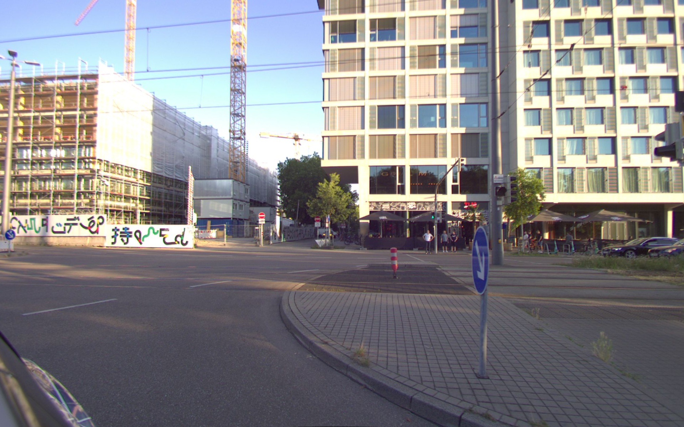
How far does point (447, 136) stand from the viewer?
120ft

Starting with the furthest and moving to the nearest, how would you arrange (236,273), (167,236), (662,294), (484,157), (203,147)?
(203,147) > (484,157) > (167,236) > (236,273) > (662,294)

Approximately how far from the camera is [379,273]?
11.3 metres

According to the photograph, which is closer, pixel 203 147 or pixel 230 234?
pixel 230 234

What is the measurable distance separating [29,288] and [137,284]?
7.68 feet

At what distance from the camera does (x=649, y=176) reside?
33.0 meters

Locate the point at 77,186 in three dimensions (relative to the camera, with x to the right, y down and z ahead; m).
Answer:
(-32.98, -3.13, 45.19)

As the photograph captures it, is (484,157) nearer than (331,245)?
No

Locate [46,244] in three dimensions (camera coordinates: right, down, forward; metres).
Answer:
(-28.20, 3.04, 34.54)

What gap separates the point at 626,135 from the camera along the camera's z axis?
33.3 metres

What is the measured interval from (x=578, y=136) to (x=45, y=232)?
51.9 meters

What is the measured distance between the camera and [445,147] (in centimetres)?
3669

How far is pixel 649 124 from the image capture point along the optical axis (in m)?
33.1

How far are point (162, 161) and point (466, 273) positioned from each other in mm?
56614

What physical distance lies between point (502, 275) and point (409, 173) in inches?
1064

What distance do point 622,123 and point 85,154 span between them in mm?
60202

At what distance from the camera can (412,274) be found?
434 inches

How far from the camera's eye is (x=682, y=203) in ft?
107

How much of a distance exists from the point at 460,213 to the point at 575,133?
1269 centimetres

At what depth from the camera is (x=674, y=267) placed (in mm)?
11923

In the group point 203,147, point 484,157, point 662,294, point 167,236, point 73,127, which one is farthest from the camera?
point 203,147

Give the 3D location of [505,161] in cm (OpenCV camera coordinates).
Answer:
(1708, -506, 3597)

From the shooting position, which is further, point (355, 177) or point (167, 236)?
point (355, 177)
